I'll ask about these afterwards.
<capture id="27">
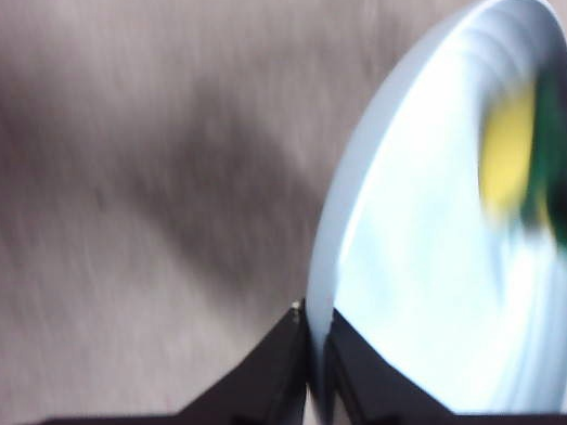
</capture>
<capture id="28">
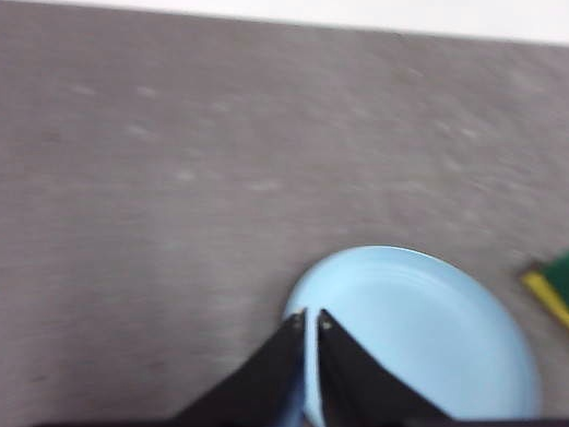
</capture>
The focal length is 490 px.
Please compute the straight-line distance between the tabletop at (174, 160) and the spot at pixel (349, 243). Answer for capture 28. Around 0.191 meters.
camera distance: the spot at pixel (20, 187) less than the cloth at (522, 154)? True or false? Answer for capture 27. False.
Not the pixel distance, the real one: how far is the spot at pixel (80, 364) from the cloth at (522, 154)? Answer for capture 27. Around 0.213 meters.
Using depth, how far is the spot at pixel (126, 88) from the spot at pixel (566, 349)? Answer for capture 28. Around 0.515 meters.
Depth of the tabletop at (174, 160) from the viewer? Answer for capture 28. Around 0.496 meters.
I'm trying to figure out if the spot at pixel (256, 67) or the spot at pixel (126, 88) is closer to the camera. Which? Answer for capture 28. The spot at pixel (126, 88).
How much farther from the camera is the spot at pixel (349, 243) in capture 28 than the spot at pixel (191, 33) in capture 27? 0.176 meters.
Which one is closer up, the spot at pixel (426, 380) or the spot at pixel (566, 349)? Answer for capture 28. The spot at pixel (426, 380).
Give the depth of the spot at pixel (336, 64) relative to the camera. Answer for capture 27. Around 0.326 meters.
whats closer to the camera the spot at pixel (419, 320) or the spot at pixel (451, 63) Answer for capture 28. The spot at pixel (419, 320).
